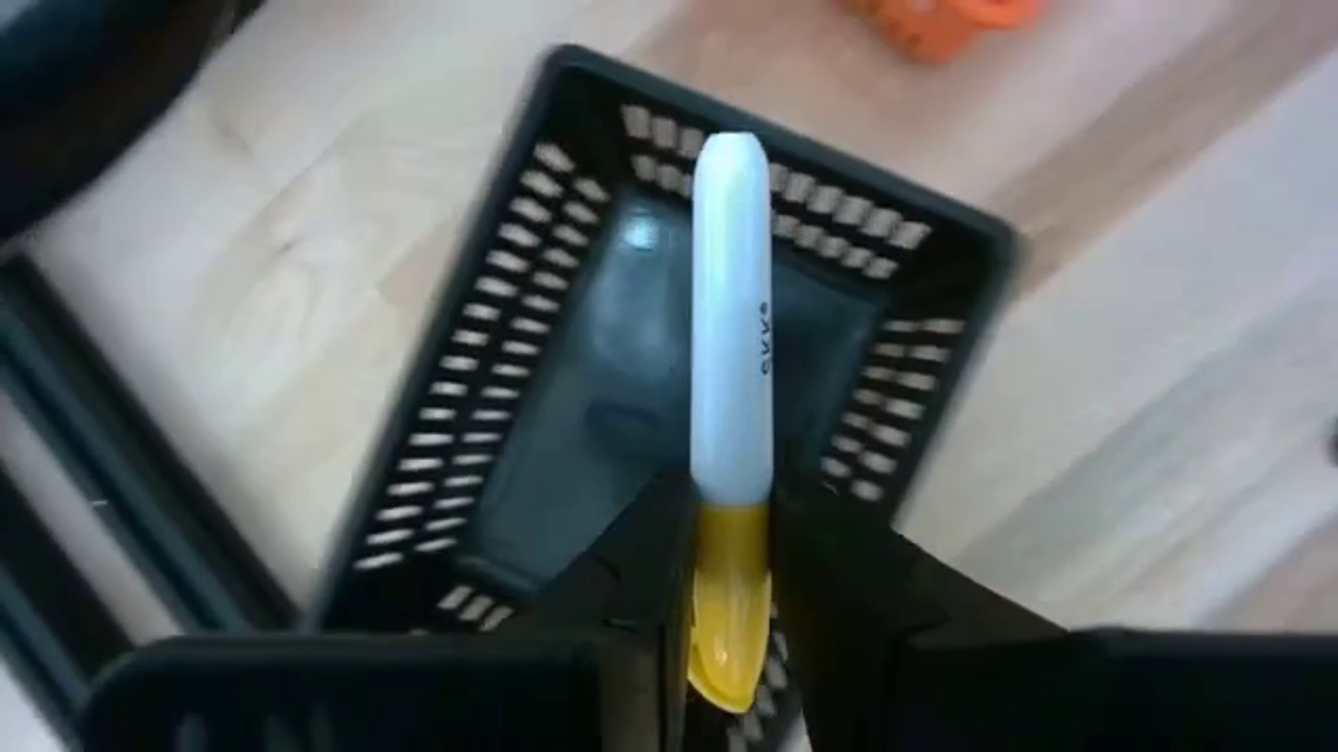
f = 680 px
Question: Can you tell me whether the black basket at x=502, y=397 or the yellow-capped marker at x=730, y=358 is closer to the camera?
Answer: Out of the black basket at x=502, y=397 and the yellow-capped marker at x=730, y=358, closest to the camera is the yellow-capped marker.

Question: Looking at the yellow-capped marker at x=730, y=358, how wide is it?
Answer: Edge to edge, the yellow-capped marker at x=730, y=358 spans 1.2 centimeters.

